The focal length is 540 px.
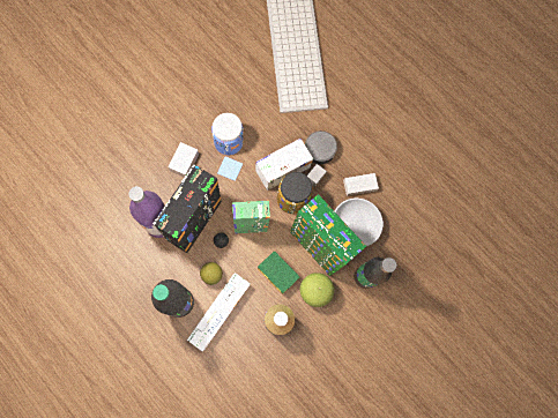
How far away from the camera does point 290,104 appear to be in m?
1.456

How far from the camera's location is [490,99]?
59.45 inches

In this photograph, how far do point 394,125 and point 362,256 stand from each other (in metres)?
0.374

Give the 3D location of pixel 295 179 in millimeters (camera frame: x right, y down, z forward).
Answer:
(38, -71, 1296)

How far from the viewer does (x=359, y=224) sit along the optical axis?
140.2 centimetres

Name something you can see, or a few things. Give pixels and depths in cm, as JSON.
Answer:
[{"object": "bottle", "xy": [172, 298], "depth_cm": 110.3}, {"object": "jar", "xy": [294, 192], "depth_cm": 128.8}]

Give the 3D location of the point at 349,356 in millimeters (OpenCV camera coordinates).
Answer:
(171, 360, 1328)

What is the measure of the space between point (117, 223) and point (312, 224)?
53.5 centimetres

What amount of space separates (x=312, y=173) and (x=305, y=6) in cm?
50.6

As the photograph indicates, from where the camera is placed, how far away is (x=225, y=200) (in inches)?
55.13

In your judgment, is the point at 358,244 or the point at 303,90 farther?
the point at 303,90

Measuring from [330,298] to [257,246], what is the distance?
22.9cm

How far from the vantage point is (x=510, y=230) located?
142.7 cm

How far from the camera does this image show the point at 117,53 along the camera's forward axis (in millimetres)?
1480

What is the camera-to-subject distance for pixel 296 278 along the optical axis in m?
1.328

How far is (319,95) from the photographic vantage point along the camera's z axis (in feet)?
4.812
